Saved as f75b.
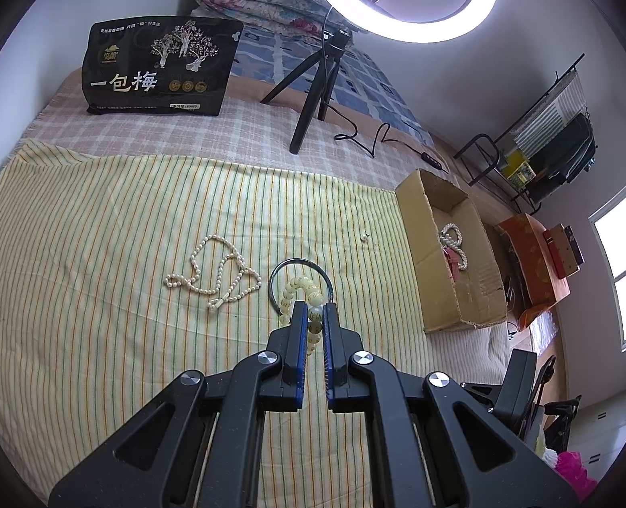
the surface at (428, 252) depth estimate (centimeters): 31
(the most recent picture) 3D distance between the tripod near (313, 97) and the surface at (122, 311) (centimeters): 35
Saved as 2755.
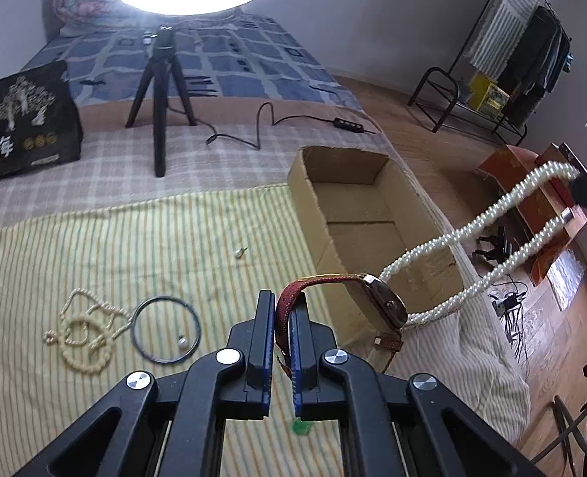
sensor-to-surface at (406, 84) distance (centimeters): 188
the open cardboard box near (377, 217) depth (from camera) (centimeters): 42
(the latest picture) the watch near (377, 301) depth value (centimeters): 12
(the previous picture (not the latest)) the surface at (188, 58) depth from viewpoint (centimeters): 22
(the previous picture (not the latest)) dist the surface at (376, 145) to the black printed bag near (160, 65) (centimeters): 43
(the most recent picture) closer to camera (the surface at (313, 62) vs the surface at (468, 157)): surface at (313, 62)
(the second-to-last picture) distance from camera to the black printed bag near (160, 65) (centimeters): 21
